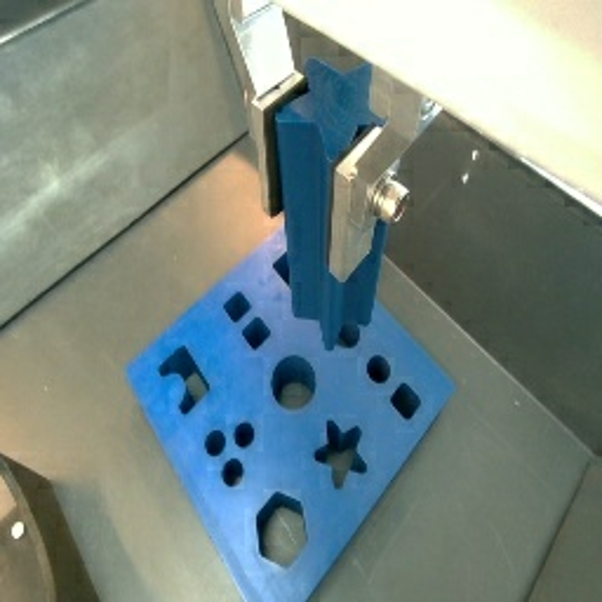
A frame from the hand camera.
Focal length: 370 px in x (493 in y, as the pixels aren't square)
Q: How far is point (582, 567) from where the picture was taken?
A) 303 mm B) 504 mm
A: A
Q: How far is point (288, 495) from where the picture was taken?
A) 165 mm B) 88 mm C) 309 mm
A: C
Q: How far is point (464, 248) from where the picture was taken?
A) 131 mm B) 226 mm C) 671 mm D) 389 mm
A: D
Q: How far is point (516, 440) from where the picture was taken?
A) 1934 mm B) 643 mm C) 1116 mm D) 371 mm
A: D
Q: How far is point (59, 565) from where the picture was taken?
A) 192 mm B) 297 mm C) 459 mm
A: B
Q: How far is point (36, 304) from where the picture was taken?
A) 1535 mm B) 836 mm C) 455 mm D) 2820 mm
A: C
